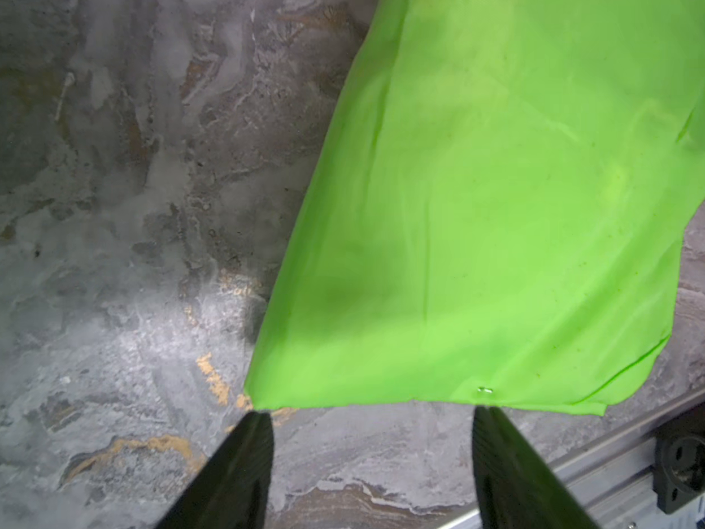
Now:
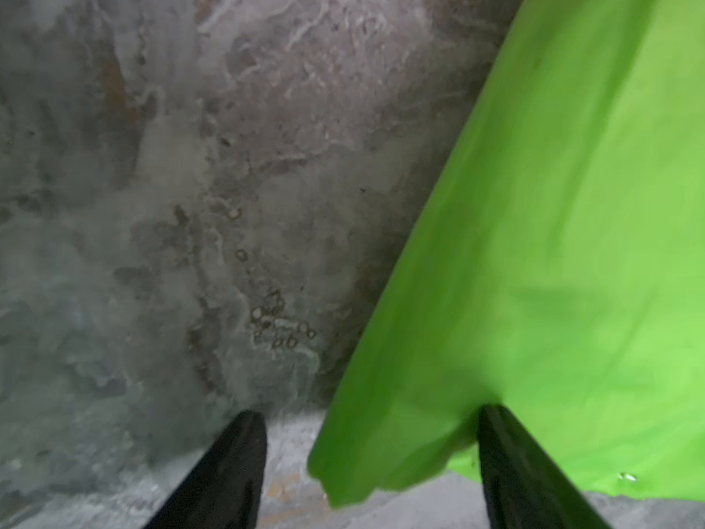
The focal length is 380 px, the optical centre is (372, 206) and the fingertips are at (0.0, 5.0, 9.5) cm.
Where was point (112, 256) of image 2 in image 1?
[132, 236]
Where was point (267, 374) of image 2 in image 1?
[232, 313]
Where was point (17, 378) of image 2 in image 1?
[70, 318]
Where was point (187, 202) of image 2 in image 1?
[177, 201]
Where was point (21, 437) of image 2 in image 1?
[70, 360]
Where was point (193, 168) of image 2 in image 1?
[181, 180]
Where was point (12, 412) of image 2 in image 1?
[66, 342]
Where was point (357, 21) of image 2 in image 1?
[274, 91]
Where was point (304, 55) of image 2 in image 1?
[244, 112]
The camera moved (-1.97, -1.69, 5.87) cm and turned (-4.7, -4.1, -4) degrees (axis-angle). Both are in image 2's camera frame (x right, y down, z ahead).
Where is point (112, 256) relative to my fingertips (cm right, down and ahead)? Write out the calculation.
In image 1: (132, 236)
Lens distortion: small
Without the rotation = (132, 236) rotated by (4.7, 4.1, 4) degrees = (168, 189)
Disparity in y = 189 − 256 = -67 px
Pixels from centre = 189 − 206 = -17 px
Depth = (focal length × move down − pixels from centre × move ahead) ÷ disparity = (380 × (-1.69) − (-17) × 5.87) ÷ (-67) = (-642.2 − (-99.79)) ÷ (-67) = -542.41 ÷ (-67) = 8.1 cm
Right of the camera = (x − centre x) × depth ÷ focal length = (112 − 372) × 8.1 ÷ 380 = -5.5 cm
Down from the camera = (y − centre y) × depth ÷ focal length = (256 − 206) × 8.1 ÷ 380 = 1.1 cm
Offset = (right, down, depth) − fingertips = (-5.5, 1.1, 8.1) − (0.0, 5.0, 9.5) = (-5.5, -3.9, -1.4) cm
Is that point where the fingertips would close? no
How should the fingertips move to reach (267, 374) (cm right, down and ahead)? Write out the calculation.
In image 1: (232, 313)
Lens distortion: small
Without the rotation = (232, 313) rotated by (4.7, 4.1, 4) degrees = (259, 269)
Disparity in y = 269 − 374 = -105 px
Pixels from centre = 269 − 206 = 63 px
Depth = (focal length × move down − pixels from centre × move ahead) ÷ disparity = (380 × (-1.69) − 63 × 5.87) ÷ (-105) = (-642.2 − 369.81) ÷ (-105) = -1012.01 ÷ (-105) = 9.6 cm
Right of the camera ≈ -2.6 cm
Down from the camera ≈ 4.0 cm
Offset = (right, down, depth) − fingertips = (-2.6, 4.0, 9.6) − (0.0, 5.0, 9.5) = (-2.6, -1.0, 0.1) cm
Is that point where the fingertips would close? maybe
